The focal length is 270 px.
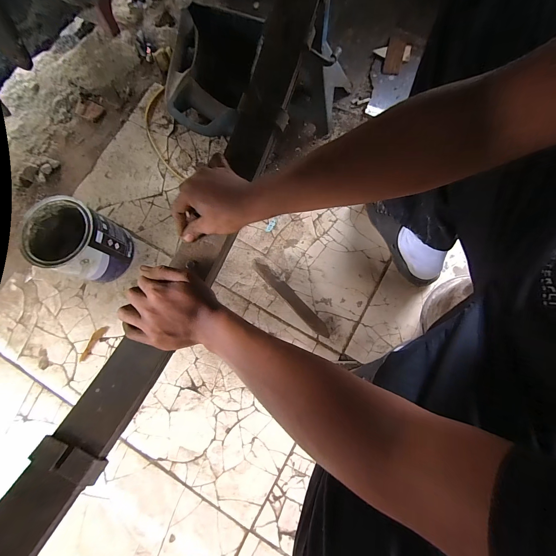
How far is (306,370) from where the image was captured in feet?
0.840

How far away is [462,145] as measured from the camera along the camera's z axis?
248 millimetres

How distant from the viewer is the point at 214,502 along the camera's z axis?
1.814 ft

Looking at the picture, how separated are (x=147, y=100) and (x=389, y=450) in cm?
91.7

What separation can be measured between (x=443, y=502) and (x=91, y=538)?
0.713 meters

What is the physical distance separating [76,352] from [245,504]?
1.623 feet

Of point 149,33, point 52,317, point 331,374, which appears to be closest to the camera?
point 331,374

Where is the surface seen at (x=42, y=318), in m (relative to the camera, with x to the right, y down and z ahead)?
(-0.547, 0.094, 0.626)

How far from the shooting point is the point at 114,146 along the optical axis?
2.324ft

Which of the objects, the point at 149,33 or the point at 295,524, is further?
the point at 149,33

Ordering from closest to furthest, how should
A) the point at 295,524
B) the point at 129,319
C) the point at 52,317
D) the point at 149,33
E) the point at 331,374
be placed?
the point at 331,374 → the point at 129,319 → the point at 295,524 → the point at 52,317 → the point at 149,33

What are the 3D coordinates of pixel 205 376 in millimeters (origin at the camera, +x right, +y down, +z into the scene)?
(-165, 223, 612)

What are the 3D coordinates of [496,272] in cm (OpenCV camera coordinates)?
(29.7, -0.7, 36.8)

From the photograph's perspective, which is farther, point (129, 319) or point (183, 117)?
point (183, 117)

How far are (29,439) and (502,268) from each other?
2.984ft

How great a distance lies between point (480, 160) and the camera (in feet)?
0.831

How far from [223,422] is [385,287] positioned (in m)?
0.474

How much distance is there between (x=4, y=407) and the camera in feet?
1.919

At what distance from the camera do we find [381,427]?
0.198 meters

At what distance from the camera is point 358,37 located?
0.774 m

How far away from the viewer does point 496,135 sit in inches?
9.13

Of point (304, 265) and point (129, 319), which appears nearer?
point (129, 319)

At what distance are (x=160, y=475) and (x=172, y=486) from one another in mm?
33
